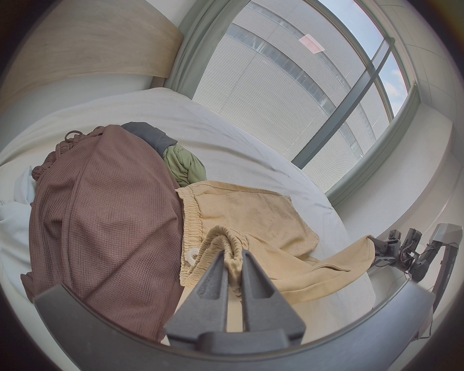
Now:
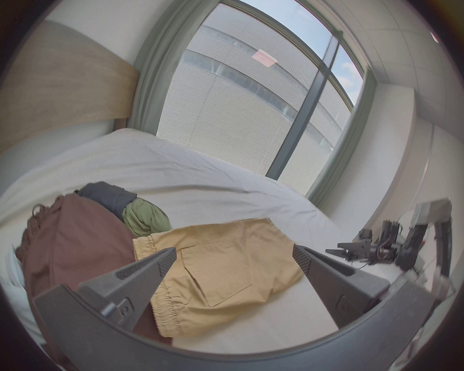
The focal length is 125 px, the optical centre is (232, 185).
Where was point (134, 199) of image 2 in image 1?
[175, 144]
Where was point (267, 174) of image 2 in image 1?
[292, 161]
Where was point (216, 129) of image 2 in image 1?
[252, 105]
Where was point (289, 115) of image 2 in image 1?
[326, 109]
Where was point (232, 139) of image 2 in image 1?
[266, 119]
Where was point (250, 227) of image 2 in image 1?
[273, 200]
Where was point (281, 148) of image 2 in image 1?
[312, 140]
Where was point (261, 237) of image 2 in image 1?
[281, 211]
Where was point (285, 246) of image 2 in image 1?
[299, 227]
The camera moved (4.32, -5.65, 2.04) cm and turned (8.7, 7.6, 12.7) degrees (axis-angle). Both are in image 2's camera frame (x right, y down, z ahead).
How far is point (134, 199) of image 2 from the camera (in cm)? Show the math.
In image 1: (175, 144)
Lens distortion: too large to triangulate
Depth by eye ≈ 25.2 cm
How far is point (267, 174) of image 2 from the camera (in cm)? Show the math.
In image 1: (292, 161)
Lens distortion: too large to triangulate
Depth by eye ≈ 154.5 cm
